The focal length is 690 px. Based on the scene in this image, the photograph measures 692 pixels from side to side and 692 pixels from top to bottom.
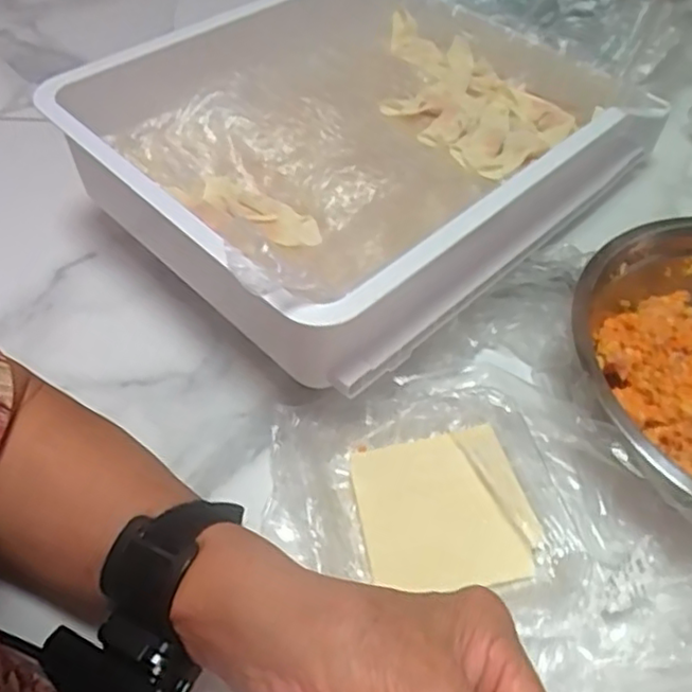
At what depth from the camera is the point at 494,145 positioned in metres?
0.517

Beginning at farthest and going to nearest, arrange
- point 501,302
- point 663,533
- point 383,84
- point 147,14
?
point 147,14, point 383,84, point 501,302, point 663,533

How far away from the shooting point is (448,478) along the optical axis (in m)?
0.395

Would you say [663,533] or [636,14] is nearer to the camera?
[663,533]

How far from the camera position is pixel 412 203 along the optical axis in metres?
0.442

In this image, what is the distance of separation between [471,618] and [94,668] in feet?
0.500

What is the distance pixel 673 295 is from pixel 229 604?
34.8 cm

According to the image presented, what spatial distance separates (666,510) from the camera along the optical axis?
373mm

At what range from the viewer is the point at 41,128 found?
609 millimetres

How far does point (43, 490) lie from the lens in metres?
0.305

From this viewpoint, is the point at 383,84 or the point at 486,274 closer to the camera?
the point at 486,274

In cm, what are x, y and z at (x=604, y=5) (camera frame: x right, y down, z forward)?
(20.9, -27.4, 54.4)

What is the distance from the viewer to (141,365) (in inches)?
17.87

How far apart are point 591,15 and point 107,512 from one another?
52.2 cm

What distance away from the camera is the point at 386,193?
45.1 cm

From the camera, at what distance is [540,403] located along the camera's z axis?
0.407m

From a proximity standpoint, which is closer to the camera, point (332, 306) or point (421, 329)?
point (332, 306)

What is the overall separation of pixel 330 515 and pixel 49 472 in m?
0.145

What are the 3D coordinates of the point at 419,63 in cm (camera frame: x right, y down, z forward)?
(6.5, -25.1, 60.4)

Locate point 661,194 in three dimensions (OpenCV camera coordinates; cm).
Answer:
(25.0, -12.0, 53.6)

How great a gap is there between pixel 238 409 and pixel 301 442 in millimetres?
55

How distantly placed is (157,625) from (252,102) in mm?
366

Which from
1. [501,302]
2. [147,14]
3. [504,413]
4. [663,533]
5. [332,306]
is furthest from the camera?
[147,14]
